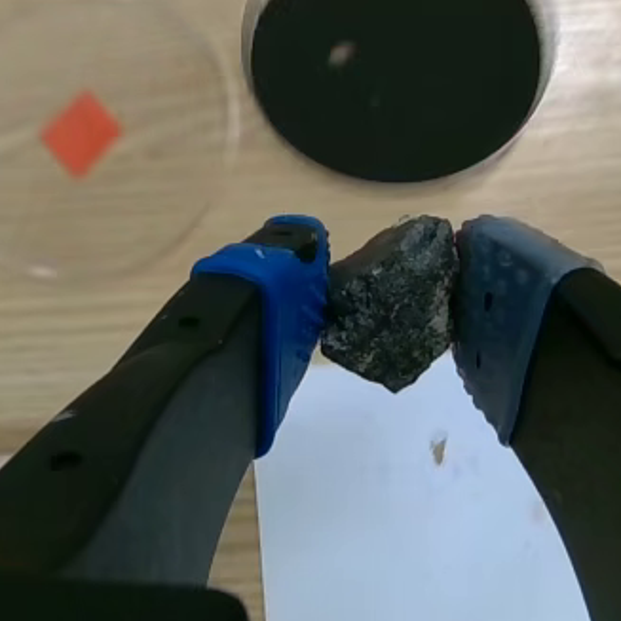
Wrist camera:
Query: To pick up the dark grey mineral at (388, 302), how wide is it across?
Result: 2.3 centimeters
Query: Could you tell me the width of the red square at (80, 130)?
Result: 2.0 centimeters
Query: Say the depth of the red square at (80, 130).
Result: 21.7 centimeters
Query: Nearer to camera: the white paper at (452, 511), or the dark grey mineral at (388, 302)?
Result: the dark grey mineral
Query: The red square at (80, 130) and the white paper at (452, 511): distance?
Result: 14.8 centimeters
